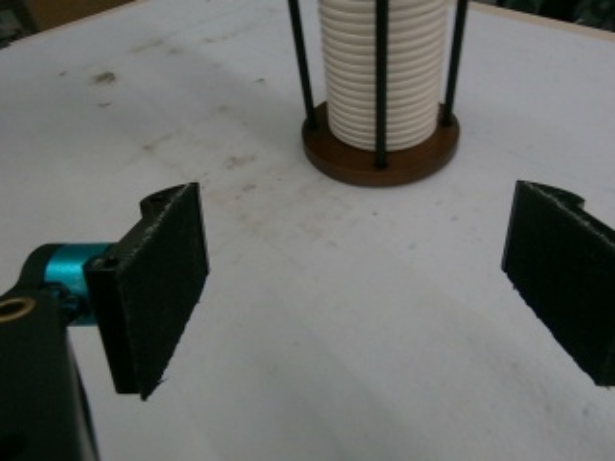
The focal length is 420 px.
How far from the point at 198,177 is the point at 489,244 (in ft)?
0.607

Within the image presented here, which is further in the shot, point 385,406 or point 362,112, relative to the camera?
point 362,112

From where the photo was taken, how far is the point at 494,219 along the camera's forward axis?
0.748 ft

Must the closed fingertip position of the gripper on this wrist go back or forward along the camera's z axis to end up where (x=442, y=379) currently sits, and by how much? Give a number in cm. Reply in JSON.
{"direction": "forward", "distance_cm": 5.9}

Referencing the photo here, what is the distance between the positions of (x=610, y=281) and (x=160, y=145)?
11.85 inches

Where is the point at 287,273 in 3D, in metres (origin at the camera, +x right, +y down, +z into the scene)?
(-0.010, 0.022, 0.218)

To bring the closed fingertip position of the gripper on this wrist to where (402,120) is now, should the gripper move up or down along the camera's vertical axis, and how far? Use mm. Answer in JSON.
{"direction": "up", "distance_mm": 72}

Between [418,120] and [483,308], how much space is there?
4.69 inches

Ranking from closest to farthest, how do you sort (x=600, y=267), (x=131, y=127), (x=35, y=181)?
1. (x=600, y=267)
2. (x=35, y=181)
3. (x=131, y=127)

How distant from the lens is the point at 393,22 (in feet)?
0.678

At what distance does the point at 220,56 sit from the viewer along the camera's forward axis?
41.6cm

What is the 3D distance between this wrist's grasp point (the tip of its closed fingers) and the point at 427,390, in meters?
0.089

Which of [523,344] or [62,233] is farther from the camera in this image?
[62,233]

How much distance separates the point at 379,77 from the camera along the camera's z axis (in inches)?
8.27

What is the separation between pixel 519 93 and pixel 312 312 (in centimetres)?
24.7

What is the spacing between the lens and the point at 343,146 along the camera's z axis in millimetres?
269

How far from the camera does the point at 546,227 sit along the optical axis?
0.298 ft

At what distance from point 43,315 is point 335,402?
128 mm

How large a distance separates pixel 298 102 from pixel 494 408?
0.854 ft

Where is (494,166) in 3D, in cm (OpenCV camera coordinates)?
(11.8, -4.1, 25.9)

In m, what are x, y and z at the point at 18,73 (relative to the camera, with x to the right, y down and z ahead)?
(-0.294, -0.160, 0.433)

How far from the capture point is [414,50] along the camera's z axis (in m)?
0.220

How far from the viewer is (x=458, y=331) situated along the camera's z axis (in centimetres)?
18.5

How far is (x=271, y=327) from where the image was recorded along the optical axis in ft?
0.645

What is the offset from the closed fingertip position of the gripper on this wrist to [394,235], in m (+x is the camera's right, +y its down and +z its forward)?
(0.035, -0.004, 0.116)

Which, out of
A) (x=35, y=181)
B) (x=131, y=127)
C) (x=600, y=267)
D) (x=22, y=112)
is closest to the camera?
(x=600, y=267)

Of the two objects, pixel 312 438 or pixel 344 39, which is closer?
pixel 312 438
